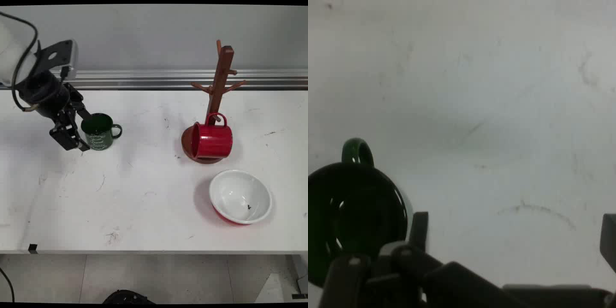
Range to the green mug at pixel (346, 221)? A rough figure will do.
about 35cm

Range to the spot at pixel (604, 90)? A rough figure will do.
about 37cm

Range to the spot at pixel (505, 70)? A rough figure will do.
about 38cm

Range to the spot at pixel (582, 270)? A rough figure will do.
about 35cm

